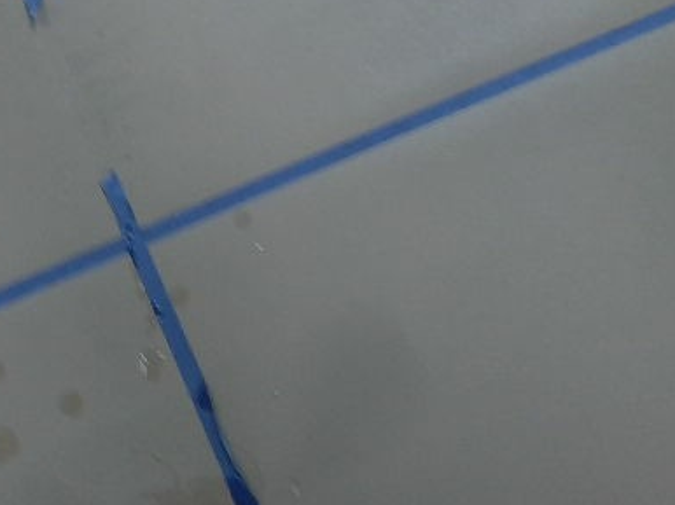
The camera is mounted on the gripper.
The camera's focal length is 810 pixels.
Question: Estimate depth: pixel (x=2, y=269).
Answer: Roughly 0.410 metres from the viewpoint.

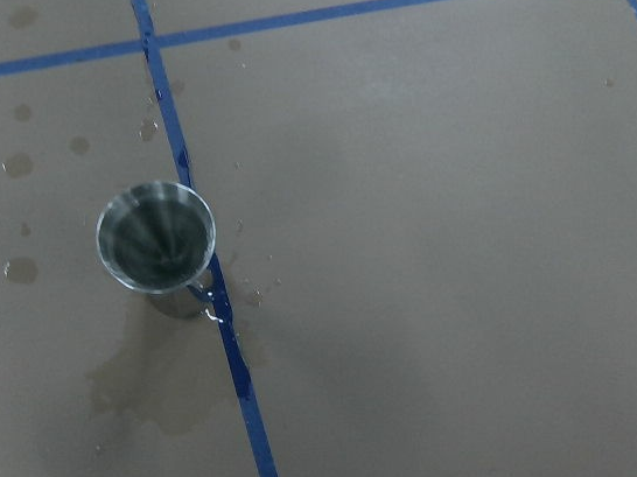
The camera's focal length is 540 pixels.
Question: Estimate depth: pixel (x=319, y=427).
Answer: Roughly 0.326 metres from the viewpoint.

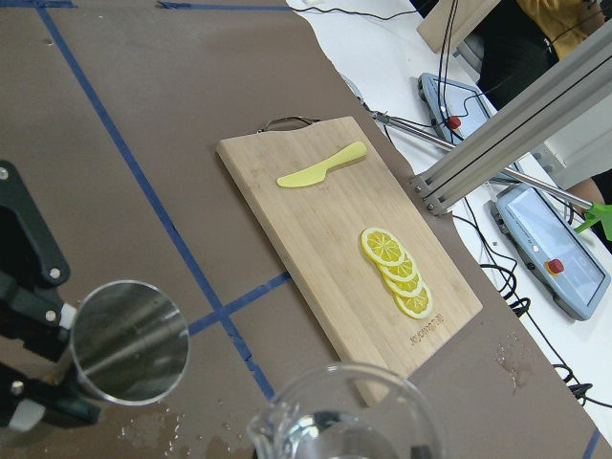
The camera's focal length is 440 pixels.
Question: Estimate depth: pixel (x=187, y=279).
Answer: Roughly 0.418 metres from the viewpoint.

